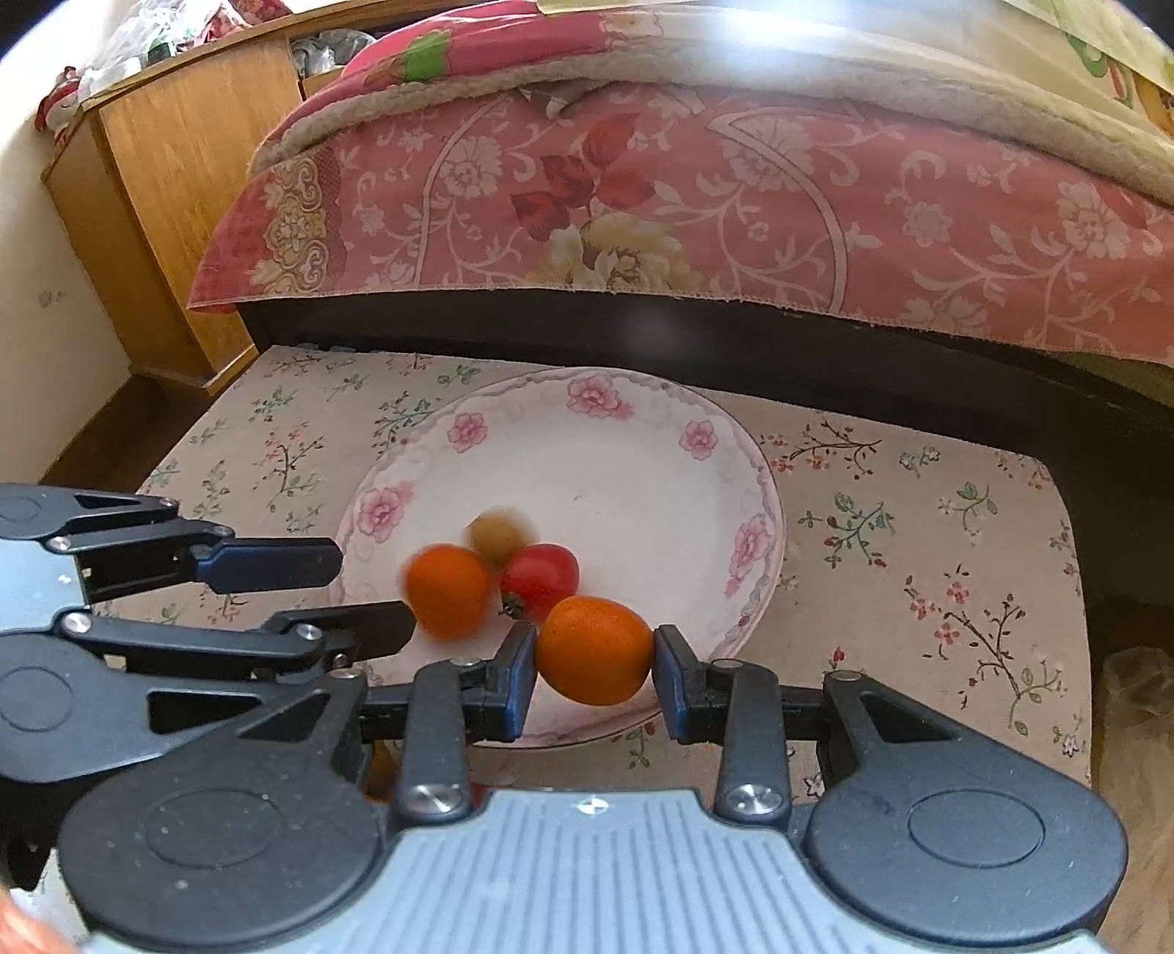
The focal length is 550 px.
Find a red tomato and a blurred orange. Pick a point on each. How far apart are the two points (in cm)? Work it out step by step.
Red tomato: pixel (540, 577), depth ≈ 19.7 cm
Blurred orange: pixel (448, 591), depth ≈ 19.1 cm
Offset in the image plane ≈ 3.3 cm
Depth offset = 19.7 - 19.1 = 0.6 cm
Total distance = sqrt(offset in the image plane^2 + depth offset^2) = sqrt(3.3^2 + 0.6^2) = 3.4 cm
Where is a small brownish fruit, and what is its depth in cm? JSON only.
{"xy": [500, 536], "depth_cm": 21.3}
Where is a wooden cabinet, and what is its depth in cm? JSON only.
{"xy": [191, 169], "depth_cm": 51.0}
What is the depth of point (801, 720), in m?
0.087
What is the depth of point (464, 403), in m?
0.262
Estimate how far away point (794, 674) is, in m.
0.185
